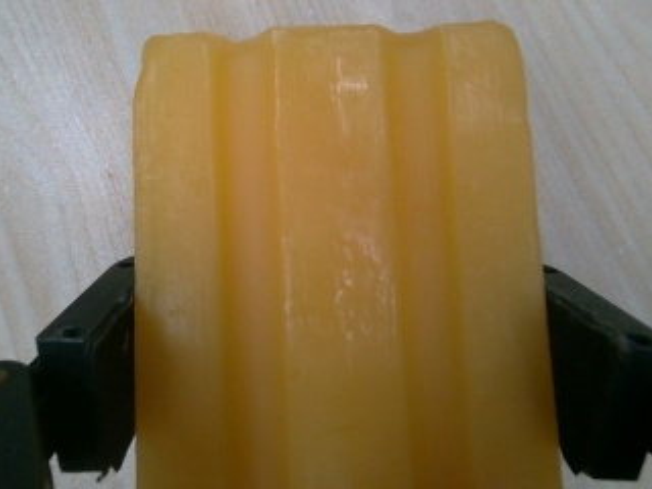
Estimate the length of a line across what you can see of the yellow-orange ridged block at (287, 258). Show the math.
Real size: about 6.3 cm
Opposite edges: (138, 260), (539, 255)
Size in the image = sqrt((539 - 138)^2 + (260 - 255)^2) = 401 px
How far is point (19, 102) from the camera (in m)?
0.111
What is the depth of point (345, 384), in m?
0.066
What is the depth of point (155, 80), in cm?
8.2
